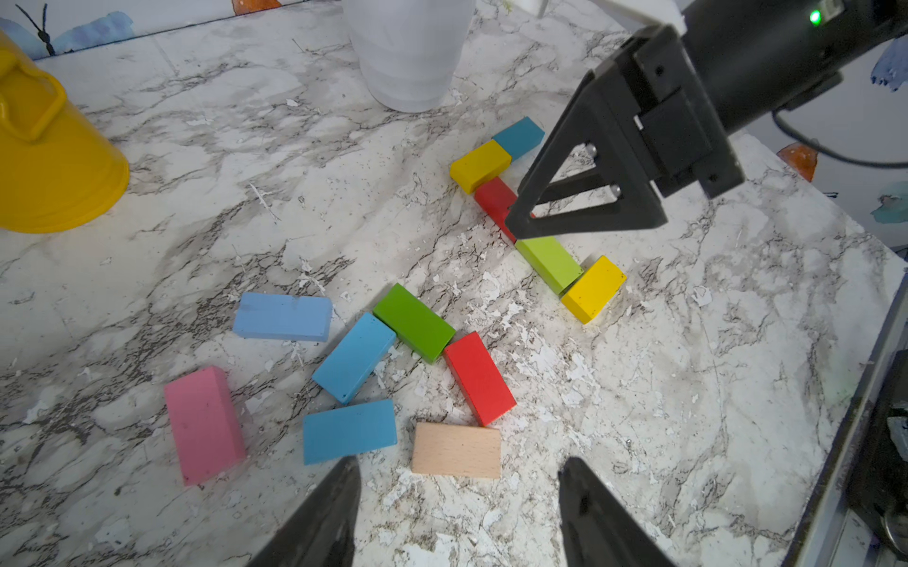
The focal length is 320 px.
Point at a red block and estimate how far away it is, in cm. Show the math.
Position in the image: (477, 374)
Edges: (461, 389), (497, 369)
Size in the image = √((497 − 461)² + (389 − 369)²) = 41 px
Real size ≈ 3.1 cm
Distance from the camera = focal length × real size ÷ size in the image = 320 × 3.1 ÷ 41 = 24.2 cm
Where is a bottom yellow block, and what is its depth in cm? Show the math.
Position in the image: (588, 296)
Edges: (580, 277), (607, 302)
Size in the image = √((607 − 580)² + (302 − 277)²) = 37 px
Real size ≈ 3.1 cm
Distance from the camera = focal length × real size ÷ size in the image = 320 × 3.1 ÷ 37 = 26.8 cm
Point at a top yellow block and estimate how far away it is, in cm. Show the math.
Position in the image: (477, 168)
Edges: (471, 151), (490, 180)
Size in the image = √((490 − 471)² + (180 − 151)²) = 35 px
Real size ≈ 3.4 cm
Distance from the camera = focal length × real size ÷ size in the image = 320 × 3.4 ÷ 35 = 31.1 cm
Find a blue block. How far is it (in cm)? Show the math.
Position in the image: (351, 430)
Edges: (303, 441), (394, 421)
Size in the image = √((394 − 303)² + (441 − 421)²) = 93 px
Real size ≈ 5.8 cm
Distance from the camera = focal length × real size ÷ size in the image = 320 × 5.8 ÷ 93 = 20.0 cm
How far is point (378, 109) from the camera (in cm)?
34.4
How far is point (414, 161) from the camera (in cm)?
32.5
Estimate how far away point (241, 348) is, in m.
0.230
